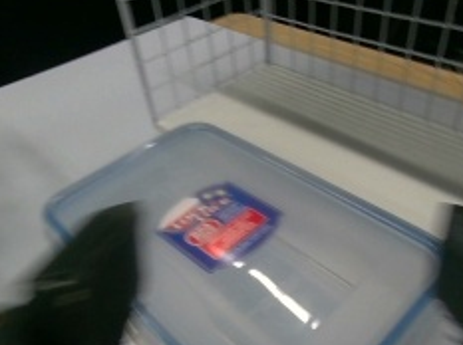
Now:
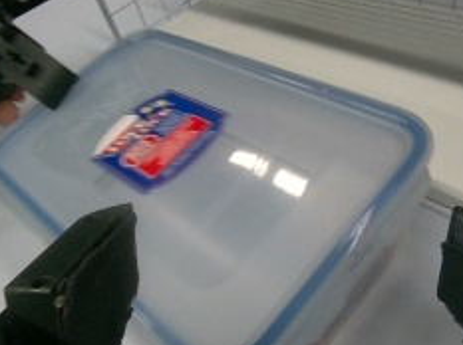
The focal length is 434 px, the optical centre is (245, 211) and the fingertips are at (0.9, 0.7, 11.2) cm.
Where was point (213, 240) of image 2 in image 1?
[271, 330]
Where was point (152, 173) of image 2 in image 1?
[214, 254]
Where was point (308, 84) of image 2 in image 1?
[352, 199]
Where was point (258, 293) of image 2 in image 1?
out of view
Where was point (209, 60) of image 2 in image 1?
[259, 159]
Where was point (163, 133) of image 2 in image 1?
[224, 220]
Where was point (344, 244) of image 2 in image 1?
out of view
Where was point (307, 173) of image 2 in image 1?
[347, 283]
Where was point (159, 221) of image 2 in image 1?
[224, 299]
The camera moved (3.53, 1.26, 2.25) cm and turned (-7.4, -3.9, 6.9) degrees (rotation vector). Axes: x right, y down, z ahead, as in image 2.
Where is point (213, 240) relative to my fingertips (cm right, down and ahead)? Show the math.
In image 1: (271, 330)
Lens distortion: small
Corrected for the turn = (271, 330) rotated by (7.4, 3.9, -6.9) degrees = (310, 267)
Shift in x = 310 − 213 = 97 px
Pixels from centre = 310 − 245 = 65 px
Depth = (focal length × move right − pixels from centre × move ahead) ÷ shift = (434 × 3.53 − 65 × 2.25) ÷ 97 = (1532.02 − 146.25) ÷ 97 = 1385.77 ÷ 97 = 14.3 cm
Right of the camera = (x − centre x) × depth ÷ focal length = (213 − 245) × 14.3 ÷ 434 = -1.1 cm
Down from the camera = (y − centre y) × depth ÷ focal length = (240 − 211) × 14.3 ÷ 434 = 1.0 cm
From the fingertips = (right, down, depth) − fingertips = (-1.1, 1.0, 14.3) − (0.9, 0.7, 11.2) = (-2.0, 0.3, 3.1) cm
Is that point where the fingertips would close? no
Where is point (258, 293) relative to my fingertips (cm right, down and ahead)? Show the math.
In image 1: out of view, so can't triangulate
Depth by eye ≈ 13.3 cm
Right of the camera = (x − centre x) × depth ÷ focal length = (258 − 245) × 13.3 ÷ 434 = 0.4 cm
Down from the camera = (y − centre y) × depth ÷ focal length = (293 − 211) × 13.3 ÷ 434 = 2.5 cm
From the fingertips = (right, down, depth) − fingertips = (0.4, 2.5, 13.3) − (0.9, 0.7, 11.2) = (-0.5, 1.8, 2.1) cm
Is that point where the fingertips would close? no
